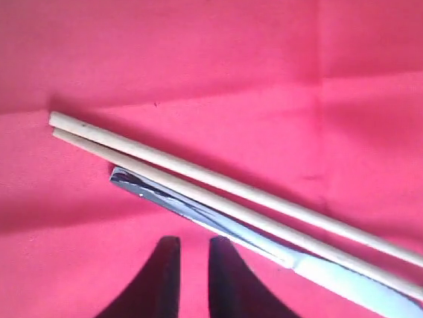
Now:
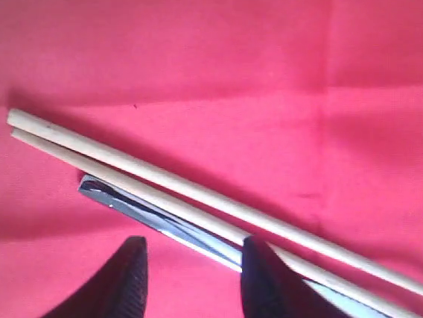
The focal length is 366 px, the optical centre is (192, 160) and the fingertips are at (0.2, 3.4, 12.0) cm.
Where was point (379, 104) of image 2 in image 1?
[371, 92]
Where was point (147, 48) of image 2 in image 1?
[161, 54]
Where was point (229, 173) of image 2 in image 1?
[240, 160]
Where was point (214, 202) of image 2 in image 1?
[228, 187]
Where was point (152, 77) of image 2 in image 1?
[168, 78]
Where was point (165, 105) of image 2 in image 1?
[181, 102]
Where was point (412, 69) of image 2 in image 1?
[399, 59]
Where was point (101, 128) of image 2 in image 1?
[128, 126]
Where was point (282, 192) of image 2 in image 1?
[289, 175]
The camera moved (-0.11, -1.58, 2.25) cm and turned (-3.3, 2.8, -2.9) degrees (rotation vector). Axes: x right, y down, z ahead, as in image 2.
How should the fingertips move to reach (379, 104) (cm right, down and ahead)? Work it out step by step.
Same point in image 1: (371, 92)
Lens distortion: small
With the camera's turn undone = (371, 92) rotated by (3.3, -2.8, 2.9) degrees = (355, 80)
Shift in x = 355 - 379 = -24 px
Pixels from centre = 355 - 192 = 163 px
Depth = (focal length * move right - pixels from centre * move ahead) / shift = (366 * (-0.11) - 163 * 2.25) / (-24) = (-40.26 - 366.75) / (-24) = -407.01 / (-24) = 17.0 cm
Right of the camera = (x - centre x) * depth / focal length = (379 - 192) * 17.0 / 366 = 8.7 cm
Down from the camera = (y - centre y) * depth / focal length = (104 - 160) * 17.0 / 366 = -2.6 cm
From the fingertips = (right, down, depth) - fingertips = (8.7, -2.6, 17.0) - (0.2, 3.4, 12.0) = (8.5, -6.0, 5.0) cm
Between the fingers? no
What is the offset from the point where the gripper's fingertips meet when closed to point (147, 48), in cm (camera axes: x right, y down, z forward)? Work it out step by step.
Same point in image 1: (161, 54)
Lens distortion: small
With the camera's turn undone = (161, 54) rotated by (3.3, -2.8, 2.9) degrees = (148, 28)
Shift in y = 28 - 48 = -20 px
Pixels from centre = 28 - 160 = -132 px
Depth = (focal length * move down - pixels from centre * move ahead) / shift = (366 * (-1.58) - (-132) * 2.25) / (-20) = (-578.28 - (-297)) / (-20) = -281.28 / (-20) = 14.1 cm
Right of the camera = (x - centre x) * depth / focal length = (147 - 192) * 14.1 / 366 = -1.7 cm
Down from the camera = (y - centre y) * depth / focal length = (48 - 160) * 14.1 / 366 = -4.3 cm
From the fingertips = (right, down, depth) - fingertips = (-1.7, -4.3, 14.1) - (0.2, 3.4, 12.0) = (-1.9, -7.7, 2.1) cm
Between the fingers? no
